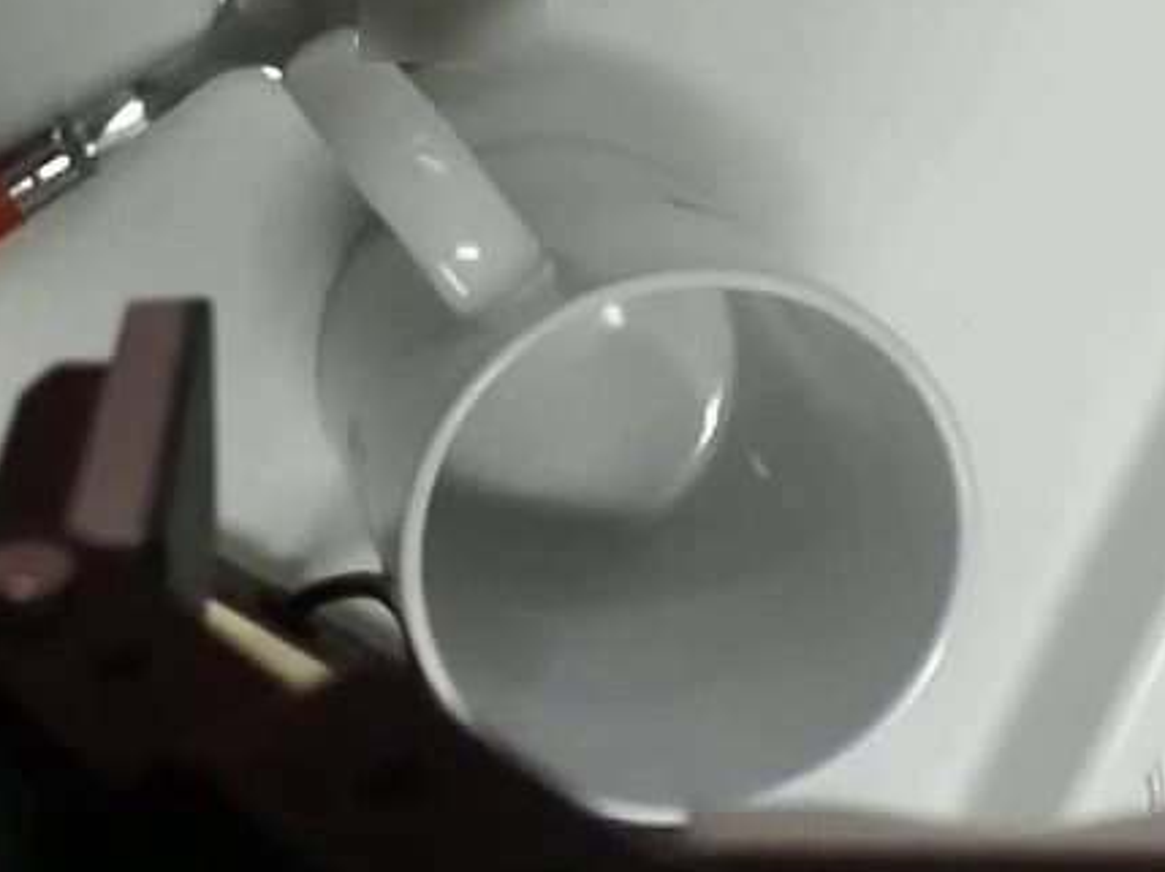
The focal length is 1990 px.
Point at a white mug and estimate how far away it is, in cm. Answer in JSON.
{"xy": [653, 441], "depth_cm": 37.6}
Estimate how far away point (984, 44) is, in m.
0.37
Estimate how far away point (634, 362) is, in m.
0.37
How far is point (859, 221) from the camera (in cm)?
37.6
